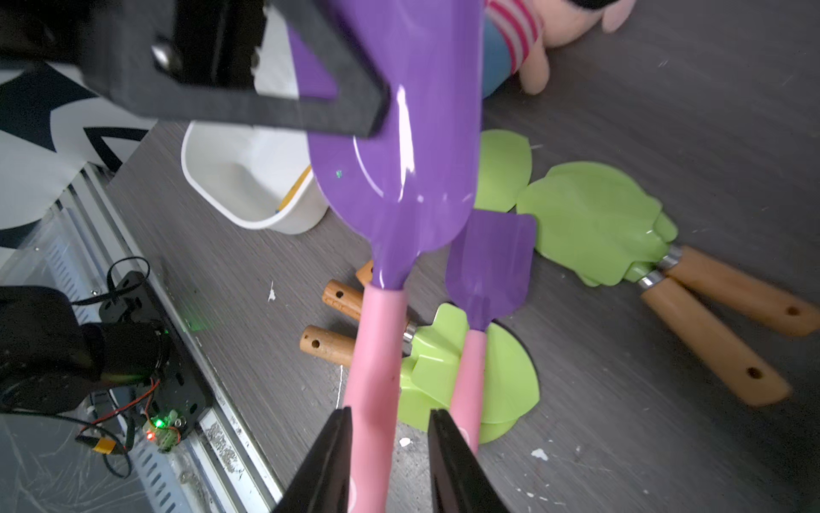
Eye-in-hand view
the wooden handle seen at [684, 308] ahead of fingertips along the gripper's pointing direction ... 9.5cm.
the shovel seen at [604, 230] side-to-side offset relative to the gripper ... 15.6cm right.
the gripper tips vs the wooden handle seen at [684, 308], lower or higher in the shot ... Lower.
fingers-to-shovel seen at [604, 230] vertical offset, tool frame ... 0.9cm up.
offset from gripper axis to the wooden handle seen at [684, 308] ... 19.0cm right; 2.5cm down.
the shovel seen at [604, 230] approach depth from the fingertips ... 14.1cm.
